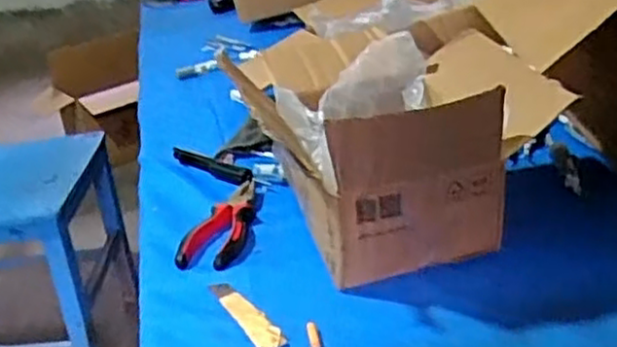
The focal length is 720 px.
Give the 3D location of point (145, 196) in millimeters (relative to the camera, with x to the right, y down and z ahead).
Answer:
(-187, 27, 823)

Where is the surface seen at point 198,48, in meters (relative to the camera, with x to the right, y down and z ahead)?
(-0.206, -0.234, 1.335)

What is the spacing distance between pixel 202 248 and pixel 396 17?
35.1cm

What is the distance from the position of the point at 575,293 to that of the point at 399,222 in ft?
0.492

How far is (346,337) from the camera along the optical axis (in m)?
0.557

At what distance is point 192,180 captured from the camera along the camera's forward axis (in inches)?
33.46

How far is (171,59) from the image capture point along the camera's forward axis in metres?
1.304

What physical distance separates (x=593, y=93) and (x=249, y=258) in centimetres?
37.3

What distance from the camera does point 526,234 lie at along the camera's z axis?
64.7 centimetres

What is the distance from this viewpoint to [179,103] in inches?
44.64

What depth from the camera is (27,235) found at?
1304 millimetres

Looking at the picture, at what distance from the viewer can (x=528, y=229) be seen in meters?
0.654

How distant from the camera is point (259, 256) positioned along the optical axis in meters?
0.677

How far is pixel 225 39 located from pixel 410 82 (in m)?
0.721

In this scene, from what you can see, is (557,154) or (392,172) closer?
(392,172)

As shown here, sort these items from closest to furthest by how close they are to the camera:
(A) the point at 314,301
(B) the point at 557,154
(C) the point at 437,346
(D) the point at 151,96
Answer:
(C) the point at 437,346
(A) the point at 314,301
(B) the point at 557,154
(D) the point at 151,96

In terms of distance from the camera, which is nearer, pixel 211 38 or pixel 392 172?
pixel 392 172

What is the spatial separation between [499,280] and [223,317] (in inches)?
9.16

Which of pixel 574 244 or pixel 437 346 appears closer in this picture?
pixel 437 346

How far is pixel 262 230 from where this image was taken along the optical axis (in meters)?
0.717

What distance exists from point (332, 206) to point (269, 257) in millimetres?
121

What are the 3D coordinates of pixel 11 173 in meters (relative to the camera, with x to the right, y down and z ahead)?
(-0.608, 0.000, 1.464)

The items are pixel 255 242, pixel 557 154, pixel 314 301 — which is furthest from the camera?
pixel 557 154
